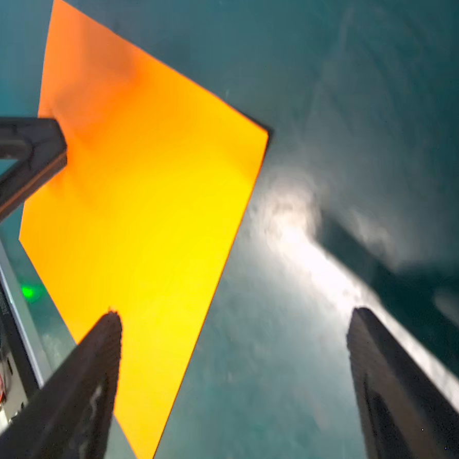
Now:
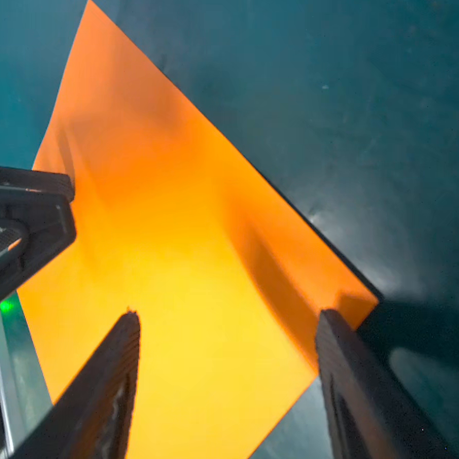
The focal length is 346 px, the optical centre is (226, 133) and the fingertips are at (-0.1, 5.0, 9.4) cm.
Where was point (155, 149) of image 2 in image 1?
[125, 97]
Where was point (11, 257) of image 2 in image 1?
[20, 163]
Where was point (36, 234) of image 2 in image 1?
[37, 144]
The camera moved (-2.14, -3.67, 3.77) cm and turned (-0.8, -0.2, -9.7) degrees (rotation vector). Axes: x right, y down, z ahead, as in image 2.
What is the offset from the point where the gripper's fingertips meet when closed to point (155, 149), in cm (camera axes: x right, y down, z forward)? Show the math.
In image 1: (125, 97)
Lens distortion: small
Without the rotation = (125, 97) rotated by (0.8, 0.2, 9.7) degrees = (134, 76)
Disparity in y = 76 - 149 = -73 px
Pixels from centre = 76 - 133 = -57 px
Depth = (focal length · move down - pixels from centre · move ahead) / disparity = (346 · (-3.67) - (-57) · 3.77) / (-73) = (-1269.82 - (-214.89)) / (-73) = -1054.93 / (-73) = 14.5 cm
Right of the camera = (x - centre x) · depth / focal length = (155 - 226) · 14.5 / 346 = -3.0 cm
Down from the camera = (y - centre y) · depth / focal length = (149 - 133) · 14.5 / 346 = 0.7 cm
From the fingertips = (right, down, depth) - fingertips = (-3.0, 0.7, 14.5) - (-0.1, 5.0, 9.4) = (-2.9, -4.3, 5.1) cm
Would the fingertips close on that exact spot? no
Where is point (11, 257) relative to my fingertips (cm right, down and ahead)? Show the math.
In image 1: (20, 163)
Lens distortion: small
Without the rotation = (20, 163) rotated by (0.8, 0.2, 9.7) degrees = (20, 123)
Disparity in y = 123 - 257 = -134 px
Pixels from centre = 123 - 133 = -10 px
Depth = (focal length · move down - pixels from centre · move ahead) / disparity = (346 · (-3.67) - (-10) · 3.77) / (-134) = (-1269.82 - (-37.7)) / (-134) = -1232.12 / (-134) = 9.2 cm
Right of the camera ≈ -5.7 cm
Down from the camera ≈ 3.1 cm
From the fingertips = (right, down, depth) - fingertips = (-5.7, 3.1, 9.2) - (-0.1, 5.0, 9.4) = (-5.6, -1.9, -0.2) cm
Would the fingertips close on that exact spot? no
